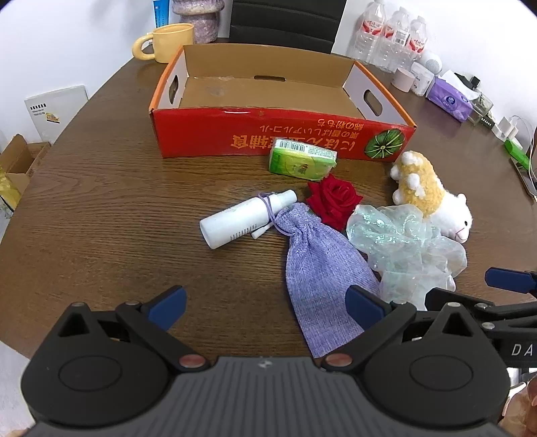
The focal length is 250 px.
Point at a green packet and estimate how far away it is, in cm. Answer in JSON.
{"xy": [291, 158], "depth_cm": 25.1}
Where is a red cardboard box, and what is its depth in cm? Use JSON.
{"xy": [221, 99], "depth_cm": 36.2}
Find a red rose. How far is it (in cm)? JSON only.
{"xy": [334, 199], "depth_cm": 23.4}
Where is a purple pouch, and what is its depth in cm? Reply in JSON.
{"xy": [442, 94], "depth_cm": 49.8}
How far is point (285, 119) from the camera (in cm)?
25.4
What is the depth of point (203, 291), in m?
0.209
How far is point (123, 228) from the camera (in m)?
0.229
